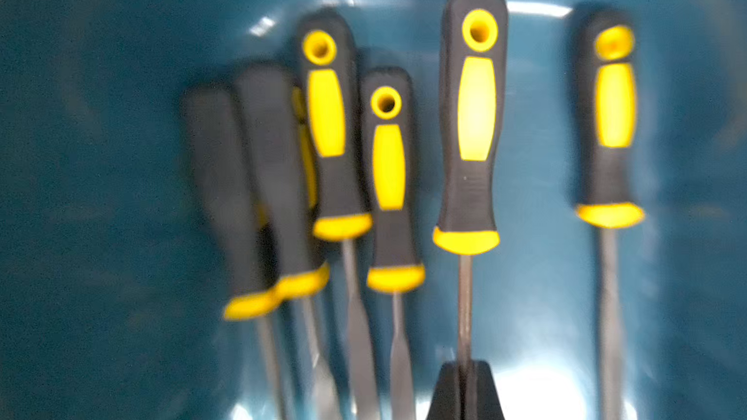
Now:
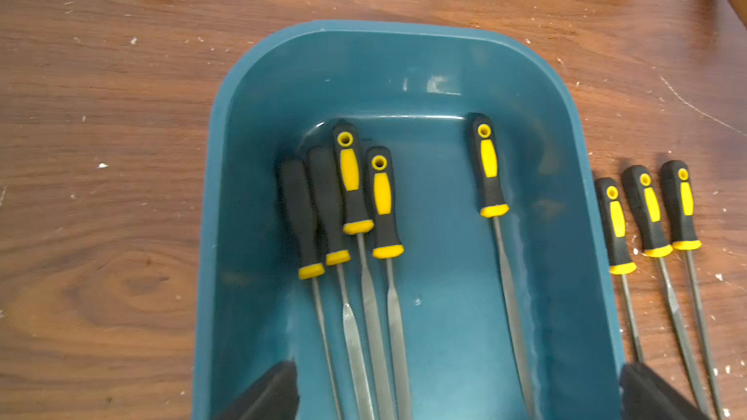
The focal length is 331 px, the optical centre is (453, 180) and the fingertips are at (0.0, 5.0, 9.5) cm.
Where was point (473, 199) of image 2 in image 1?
[568, 186]
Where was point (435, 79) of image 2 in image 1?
out of view
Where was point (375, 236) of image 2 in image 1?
[374, 248]
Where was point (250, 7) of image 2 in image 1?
out of view
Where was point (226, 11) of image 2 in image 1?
out of view
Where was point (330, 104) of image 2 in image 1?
out of view
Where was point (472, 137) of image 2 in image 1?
[583, 57]
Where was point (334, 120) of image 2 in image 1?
[303, 5]
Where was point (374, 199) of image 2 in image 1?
[373, 175]
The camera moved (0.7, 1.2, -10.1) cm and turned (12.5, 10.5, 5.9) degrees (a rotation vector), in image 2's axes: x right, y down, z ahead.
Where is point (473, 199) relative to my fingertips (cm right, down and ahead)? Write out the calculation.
In image 1: (568, 186)
Lens distortion: small
Corrected for the turn = (568, 186) rotated by (-12.5, -10.5, -5.9) degrees = (509, 249)
Parallax in y = 249 - 199 = 50 px
Pixels from centre = 249 - 180 = 69 px
Depth = (focal length * move down - pixels from centre * move ahead) / parallax = (331 * 1.2 - 69 * (-10.1)) / 50 = (397.2 - (-696.9)) / 50 = 1094.1 / 50 = 21.9 cm
Right of the camera = (x - centre x) * depth / focal length = (473 - 453) * 21.9 / 331 = 1.3 cm
Down from the camera = (y - centre y) * depth / focal length = (199 - 180) * 21.9 / 331 = 1.3 cm
Offset = (right, down, depth) - fingertips = (1.3, 1.3, 21.9) - (0.0, 5.0, 9.5) = (1.3, -3.7, 12.4) cm
Between the fingers? no
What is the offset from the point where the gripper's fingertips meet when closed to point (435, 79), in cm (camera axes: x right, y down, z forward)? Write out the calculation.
In image 1: out of view, so can't triangulate
Depth: about 19.2 cm
Right of the camera: about -1.1 cm
Down from the camera: about -5.5 cm
Offset = (right, down, depth) - fingertips = (-1.1, -5.5, 19.2) - (0.0, 5.0, 9.5) = (-1.1, -10.5, 9.7) cm
Between the fingers? no
